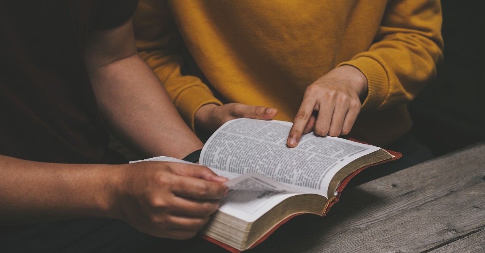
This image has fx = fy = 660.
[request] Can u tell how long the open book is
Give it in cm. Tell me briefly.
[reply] Probably 28.5 centimetres.
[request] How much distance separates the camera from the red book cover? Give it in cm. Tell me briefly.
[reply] I'd say 68.3 centimetres.
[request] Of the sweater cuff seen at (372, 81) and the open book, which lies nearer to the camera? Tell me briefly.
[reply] The open book is closer to the camera.
